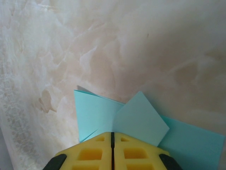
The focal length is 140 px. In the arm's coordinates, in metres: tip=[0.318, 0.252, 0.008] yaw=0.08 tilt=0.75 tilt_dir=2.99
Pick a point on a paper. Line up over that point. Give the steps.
Paper: at (96, 113)
Where the gripper would land: (115, 138)
Gap right in the image ≈ -0.018 m
Gap up in the image ≈ 0.012 m
Image right, in the arm's axes = (cos(yaw), sin(yaw)) = (cos(0.08), sin(0.08)) = (0.997, 0.080)
Image up, in the arm's axes = (-sin(yaw), cos(yaw)) = (-0.080, 0.997)
Move = gap right × image right + gap up × image up = -0.018 × (0.997, 0.080) + 0.012 × (-0.080, 0.997) = (-0.019, 0.011) m
New position = tip + move = (0.318, 0.252) + (-0.019, 0.011) = (0.299, 0.263) m
Length of the move = √((-0.019)² + 0.011²) = 0.022 m
Lined up already (within 0.02 m)? 0.022 ≥ 0.02, so no
